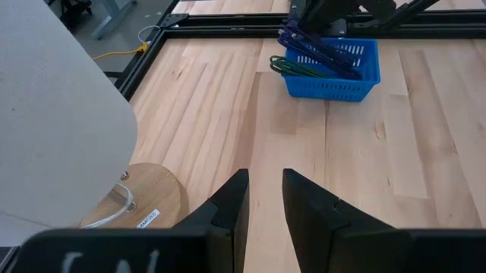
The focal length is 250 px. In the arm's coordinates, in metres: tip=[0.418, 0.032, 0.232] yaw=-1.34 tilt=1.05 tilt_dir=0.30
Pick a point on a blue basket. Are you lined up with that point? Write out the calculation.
Blue basket: pixel (332, 67)
Spot straight below the gripper: below the picture
Gap right in the picture ≈ 0.129 m
Gap up in the picture ≈ 0.331 m
Picture right, in the arm's axes = (cos(yaw), sin(yaw)) = (cos(-1.34), sin(-1.34)) = (0.229, -0.973)
Picture up, in the arm's axes = (-sin(yaw), cos(yaw)) = (0.973, 0.229)
Move = gap right × picture right + gap up × picture up = 0.129 × (0.229, -0.973) + 0.331 × (0.973, 0.229) = (0.352, -0.050) m
Target = tip + move = (0.418, 0.032) + (0.352, -0.050) = (0.770, -0.018) m
Length of the move = √(0.352² + (-0.050)²) = 0.356 m
Lined up (within 0.02 m)? 0.356 ≥ 0.02, so no
